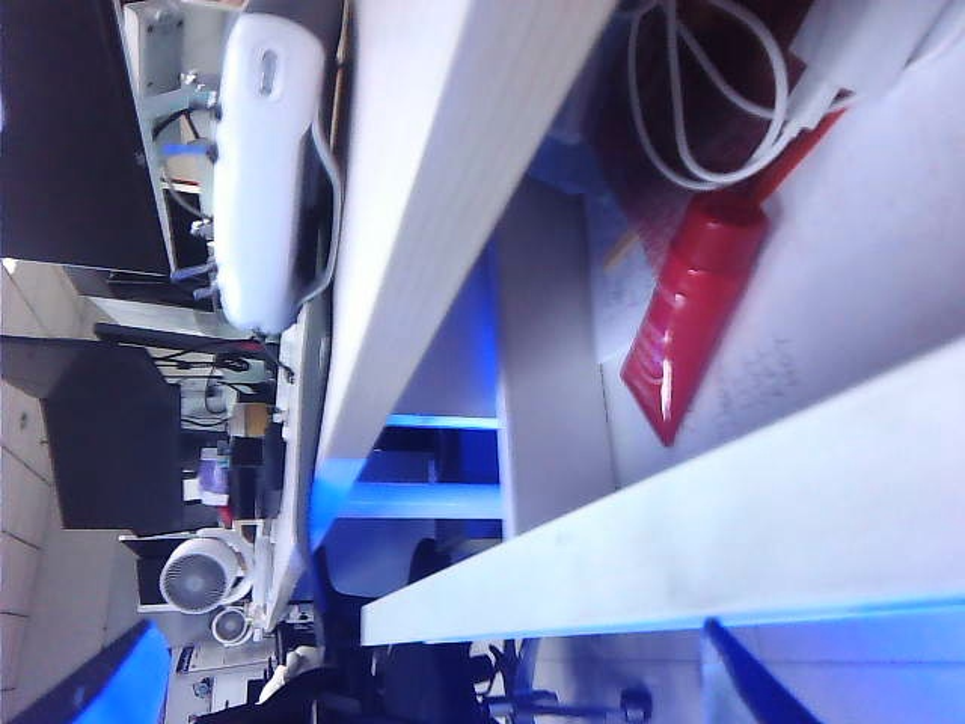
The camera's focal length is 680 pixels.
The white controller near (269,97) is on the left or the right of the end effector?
left
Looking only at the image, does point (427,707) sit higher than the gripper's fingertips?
no
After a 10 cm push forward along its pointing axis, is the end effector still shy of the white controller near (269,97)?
yes
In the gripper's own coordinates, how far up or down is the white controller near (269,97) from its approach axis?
up by 2.3 cm
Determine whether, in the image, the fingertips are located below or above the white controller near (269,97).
below
